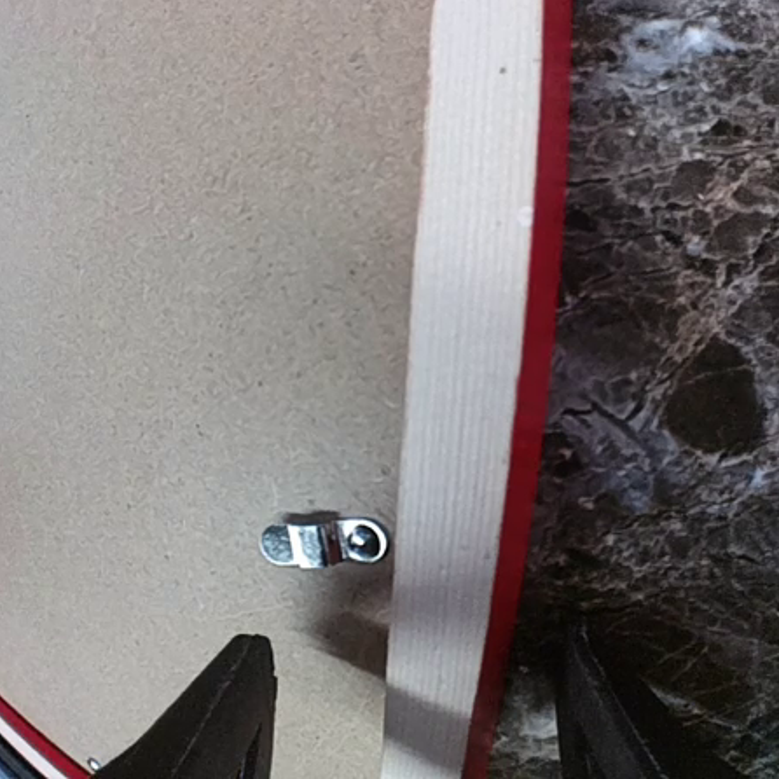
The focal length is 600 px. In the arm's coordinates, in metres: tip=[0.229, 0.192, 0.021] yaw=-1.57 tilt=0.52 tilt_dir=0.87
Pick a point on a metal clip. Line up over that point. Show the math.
Metal clip: pixel (315, 544)
Spot straight below the gripper: (416, 664)
Gap right in the image ≈ -0.019 m
Gap up in the image ≈ 0.020 m
Image right, in the arm's axes = (cos(yaw), sin(yaw)) = (cos(-1.57), sin(-1.57)) = (0.001, -1.000)
Image up, in the arm's axes = (-sin(yaw), cos(yaw)) = (1.000, 0.001)
Move = gap right * image right + gap up * image up = -0.019 * (0.001, -1.000) + 0.020 * (1.000, 0.001) = (0.020, 0.019) m
New position = tip + move = (0.229, 0.192) + (0.020, 0.019) = (0.249, 0.211) m
Length of the move = sqrt(0.020^2 + 0.019^2) = 0.028 m
Lined up to begin with (within 0.02 m)? 0.028 >= 0.02, so no
